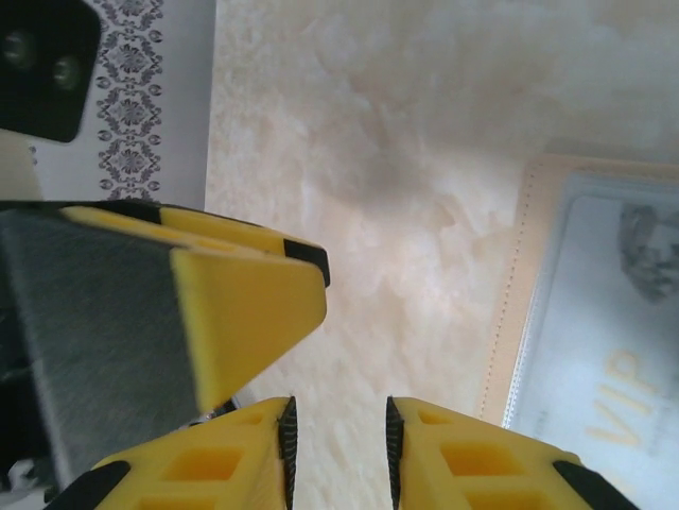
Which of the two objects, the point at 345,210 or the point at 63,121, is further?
the point at 345,210

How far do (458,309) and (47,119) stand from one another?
15.3 cm

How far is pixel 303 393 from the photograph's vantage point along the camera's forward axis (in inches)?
11.47

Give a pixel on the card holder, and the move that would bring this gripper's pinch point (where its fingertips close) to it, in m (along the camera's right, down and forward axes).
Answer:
(509, 308), offset (0.059, -0.018, 0.052)

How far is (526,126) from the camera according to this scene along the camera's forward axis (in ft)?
0.448

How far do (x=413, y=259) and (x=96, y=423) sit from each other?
0.136m

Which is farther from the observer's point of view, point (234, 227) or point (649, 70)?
point (234, 227)

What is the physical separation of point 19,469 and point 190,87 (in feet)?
1.705

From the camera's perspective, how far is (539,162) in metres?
0.133

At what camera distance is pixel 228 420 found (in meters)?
0.078

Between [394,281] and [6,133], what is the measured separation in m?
0.152

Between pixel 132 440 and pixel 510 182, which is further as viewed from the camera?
pixel 510 182

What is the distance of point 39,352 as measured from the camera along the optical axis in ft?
0.274

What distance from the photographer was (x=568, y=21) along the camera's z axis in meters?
0.123

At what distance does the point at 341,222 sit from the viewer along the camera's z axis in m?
0.237

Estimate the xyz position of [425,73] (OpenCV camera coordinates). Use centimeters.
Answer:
(3.6, -7.8, 17.4)

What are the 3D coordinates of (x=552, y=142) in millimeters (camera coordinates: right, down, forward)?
(66, -36, 129)

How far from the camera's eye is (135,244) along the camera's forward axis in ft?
0.270
